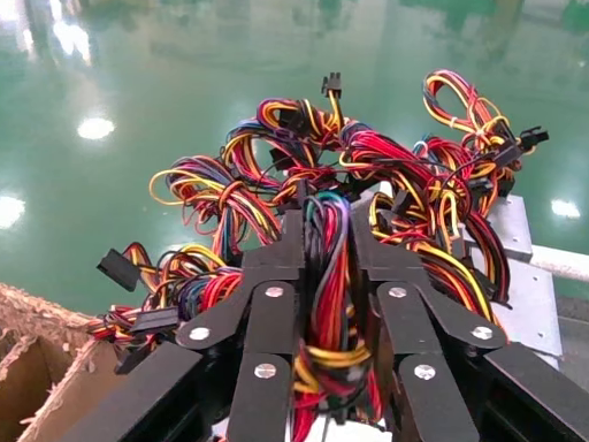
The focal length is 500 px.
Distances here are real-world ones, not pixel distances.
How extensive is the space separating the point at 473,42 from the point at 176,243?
111.19 inches

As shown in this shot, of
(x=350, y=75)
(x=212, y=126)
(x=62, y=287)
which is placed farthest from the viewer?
(x=350, y=75)

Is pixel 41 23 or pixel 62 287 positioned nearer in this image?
pixel 62 287

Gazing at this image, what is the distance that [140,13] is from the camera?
3634mm

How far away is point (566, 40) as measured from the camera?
12.173 ft

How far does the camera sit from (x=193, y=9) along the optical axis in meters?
3.72

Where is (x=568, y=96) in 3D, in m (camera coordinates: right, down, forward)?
(1.681, -0.765, 3.054)

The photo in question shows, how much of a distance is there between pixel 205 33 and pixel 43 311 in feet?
10.88

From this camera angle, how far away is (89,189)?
80.17 inches

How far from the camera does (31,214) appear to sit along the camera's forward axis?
75.10 inches

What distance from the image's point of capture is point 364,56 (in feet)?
10.69

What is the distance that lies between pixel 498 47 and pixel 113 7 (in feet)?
9.24

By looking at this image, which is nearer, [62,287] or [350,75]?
[62,287]

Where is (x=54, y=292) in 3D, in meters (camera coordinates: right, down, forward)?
(-0.782, 0.234, 1.629)

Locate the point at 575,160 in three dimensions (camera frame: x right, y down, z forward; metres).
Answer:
(1.429, -0.307, 2.536)

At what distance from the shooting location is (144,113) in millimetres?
2523

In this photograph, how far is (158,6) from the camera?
3768 mm

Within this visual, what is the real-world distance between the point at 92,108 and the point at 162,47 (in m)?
0.85

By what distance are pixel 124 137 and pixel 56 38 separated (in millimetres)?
1352

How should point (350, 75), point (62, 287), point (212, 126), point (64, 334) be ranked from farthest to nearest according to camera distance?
point (350, 75)
point (212, 126)
point (62, 287)
point (64, 334)

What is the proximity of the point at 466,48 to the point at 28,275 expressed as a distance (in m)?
3.10

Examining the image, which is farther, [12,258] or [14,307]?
[12,258]

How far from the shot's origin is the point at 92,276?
5.534ft
